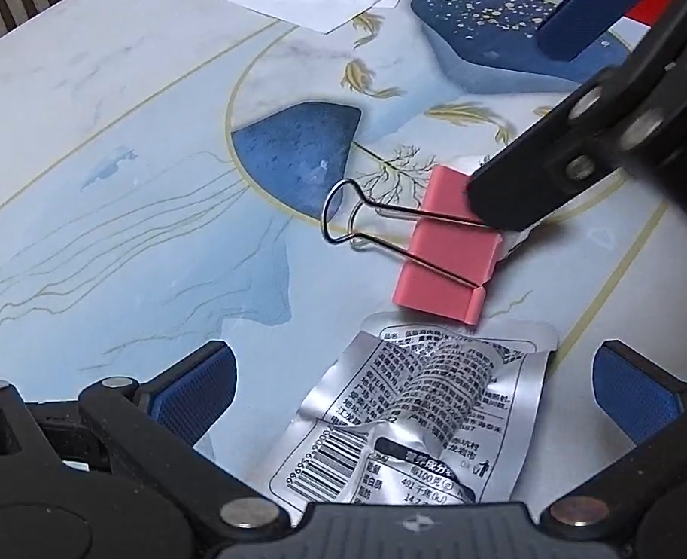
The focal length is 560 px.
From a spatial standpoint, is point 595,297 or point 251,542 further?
point 595,297

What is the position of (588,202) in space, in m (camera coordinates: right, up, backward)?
(0.108, 0.033, -0.231)

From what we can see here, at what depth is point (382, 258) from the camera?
0.765 ft

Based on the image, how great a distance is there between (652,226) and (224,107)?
0.795 ft

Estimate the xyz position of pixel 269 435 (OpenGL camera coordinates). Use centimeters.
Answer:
(-2.7, -5.6, -19.5)

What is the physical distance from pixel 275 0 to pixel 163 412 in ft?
1.24

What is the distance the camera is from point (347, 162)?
0.27m

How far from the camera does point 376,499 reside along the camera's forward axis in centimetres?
13.7

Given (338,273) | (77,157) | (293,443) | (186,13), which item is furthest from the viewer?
(186,13)

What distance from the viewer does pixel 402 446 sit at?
0.15m

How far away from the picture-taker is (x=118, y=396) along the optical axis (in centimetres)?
9.5

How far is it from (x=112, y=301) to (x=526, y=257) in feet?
0.60

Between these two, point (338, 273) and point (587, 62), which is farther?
point (587, 62)

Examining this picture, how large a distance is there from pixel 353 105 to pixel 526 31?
12.9cm

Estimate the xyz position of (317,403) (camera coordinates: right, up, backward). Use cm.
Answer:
(-0.8, -3.6, -16.2)

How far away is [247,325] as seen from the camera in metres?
0.22

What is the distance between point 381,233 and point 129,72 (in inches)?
9.93

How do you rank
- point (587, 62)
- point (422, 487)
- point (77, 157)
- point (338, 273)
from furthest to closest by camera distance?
1. point (77, 157)
2. point (587, 62)
3. point (338, 273)
4. point (422, 487)

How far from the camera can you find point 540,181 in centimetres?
12.0

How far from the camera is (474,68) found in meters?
0.31

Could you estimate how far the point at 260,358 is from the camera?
8.43 inches

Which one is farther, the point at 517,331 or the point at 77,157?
the point at 77,157

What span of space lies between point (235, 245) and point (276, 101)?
108mm
